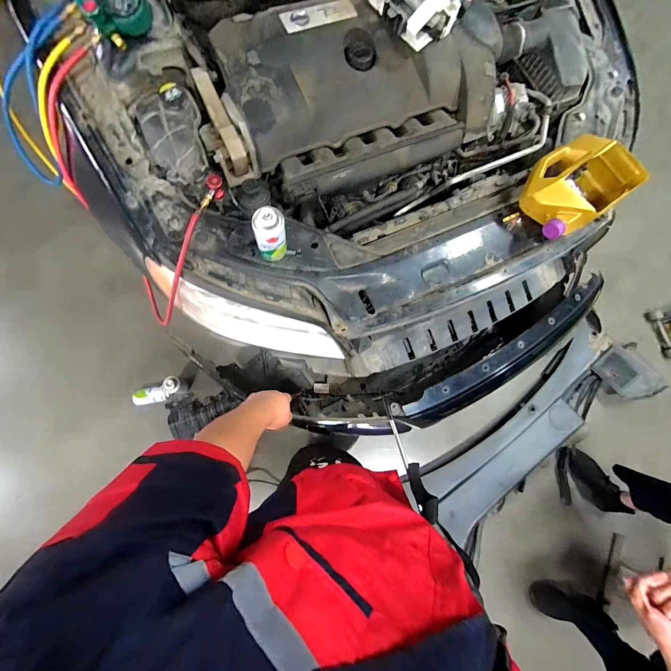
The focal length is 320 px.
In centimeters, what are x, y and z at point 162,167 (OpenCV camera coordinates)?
(-40.3, -39.1, 73.3)

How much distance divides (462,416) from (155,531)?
1.395 meters

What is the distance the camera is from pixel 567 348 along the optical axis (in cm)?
155.9

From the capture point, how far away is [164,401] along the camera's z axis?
129.1 centimetres

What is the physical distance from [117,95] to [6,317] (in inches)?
53.46

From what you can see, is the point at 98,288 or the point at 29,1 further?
the point at 98,288

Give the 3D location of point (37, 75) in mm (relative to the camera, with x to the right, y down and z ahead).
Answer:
(-654, -570, 688)

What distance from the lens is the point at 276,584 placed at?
0.195 m

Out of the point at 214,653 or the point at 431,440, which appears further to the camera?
the point at 431,440

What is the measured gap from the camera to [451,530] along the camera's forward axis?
50.47 inches

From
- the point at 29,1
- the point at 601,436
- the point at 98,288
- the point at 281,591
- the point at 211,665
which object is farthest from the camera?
the point at 601,436

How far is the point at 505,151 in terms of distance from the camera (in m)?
1.027

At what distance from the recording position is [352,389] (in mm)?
1380

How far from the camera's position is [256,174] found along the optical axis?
80.4cm

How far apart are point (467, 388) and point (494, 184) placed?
0.591 meters

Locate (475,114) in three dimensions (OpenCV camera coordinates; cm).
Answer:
(40.4, -63.7, 90.9)

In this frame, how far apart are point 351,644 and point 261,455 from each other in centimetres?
119.4

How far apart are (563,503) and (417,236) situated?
139.3cm

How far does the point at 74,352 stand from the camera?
136.6 cm

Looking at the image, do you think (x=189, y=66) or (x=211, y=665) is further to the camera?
(x=189, y=66)

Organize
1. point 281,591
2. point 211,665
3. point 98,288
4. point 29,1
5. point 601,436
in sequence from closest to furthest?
point 211,665
point 281,591
point 29,1
point 98,288
point 601,436

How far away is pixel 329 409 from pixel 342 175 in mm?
810

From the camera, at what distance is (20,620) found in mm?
151
